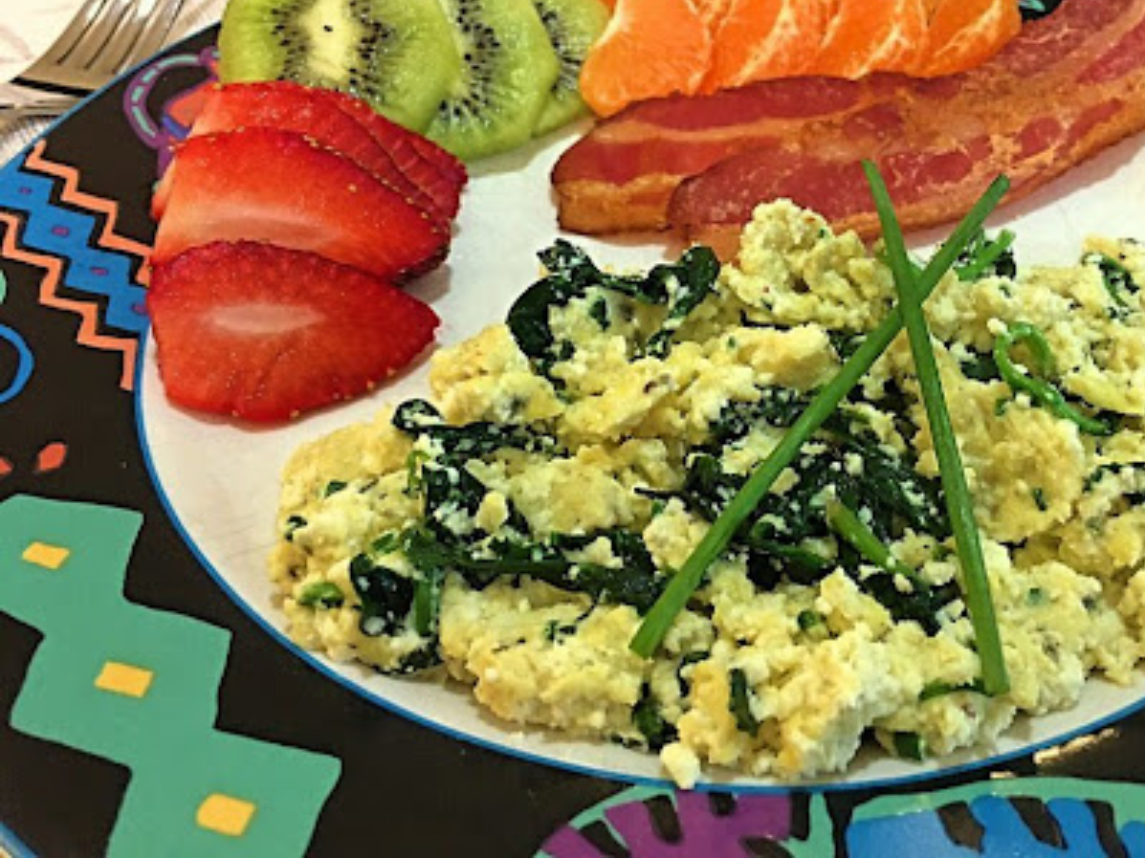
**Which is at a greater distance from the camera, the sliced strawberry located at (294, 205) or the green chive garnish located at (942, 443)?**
the sliced strawberry

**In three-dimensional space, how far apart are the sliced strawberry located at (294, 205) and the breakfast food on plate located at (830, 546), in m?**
0.117 m

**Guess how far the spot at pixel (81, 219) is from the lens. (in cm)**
40.0 cm

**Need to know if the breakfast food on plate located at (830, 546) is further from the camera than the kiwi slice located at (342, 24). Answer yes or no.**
no

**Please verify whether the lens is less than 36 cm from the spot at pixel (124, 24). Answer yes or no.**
no

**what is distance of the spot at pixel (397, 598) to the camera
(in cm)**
32.3 cm

